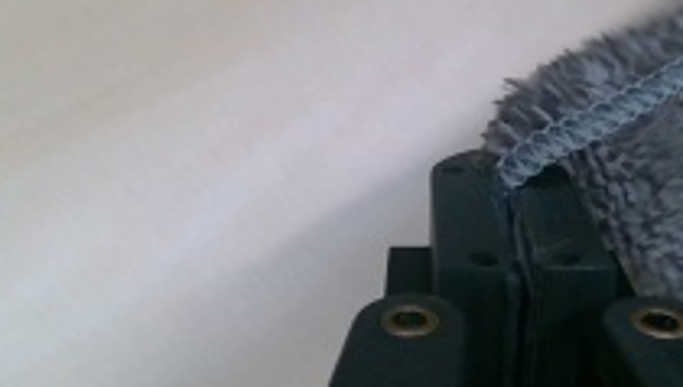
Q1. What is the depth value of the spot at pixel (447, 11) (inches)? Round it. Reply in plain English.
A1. Looks like 9 inches.

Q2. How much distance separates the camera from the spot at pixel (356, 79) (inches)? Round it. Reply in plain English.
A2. The camera is 9 inches from the spot at pixel (356, 79).

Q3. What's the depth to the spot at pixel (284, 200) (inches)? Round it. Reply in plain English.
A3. Close to 8 inches.

